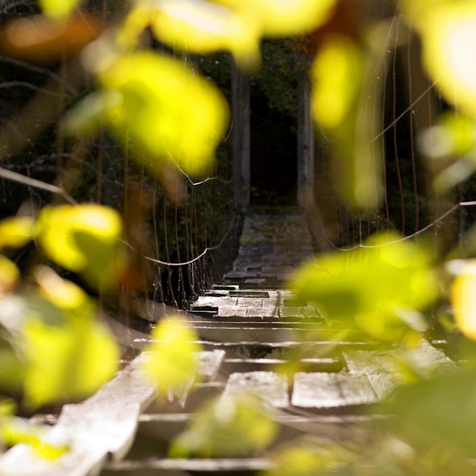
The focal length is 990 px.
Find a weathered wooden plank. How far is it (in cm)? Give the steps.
Pixel: (331, 390)
Edge pixels: (293, 390), (373, 390)
Size in pixels = 373 - 293 = 80 px
Real size ≈ 24.4 cm
Distance = focal length · real size / size in pixels = 990 · 24.4 / 80 = 301.9 cm
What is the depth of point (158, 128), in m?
1.700
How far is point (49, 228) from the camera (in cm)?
176.5
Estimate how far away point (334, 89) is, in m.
1.652
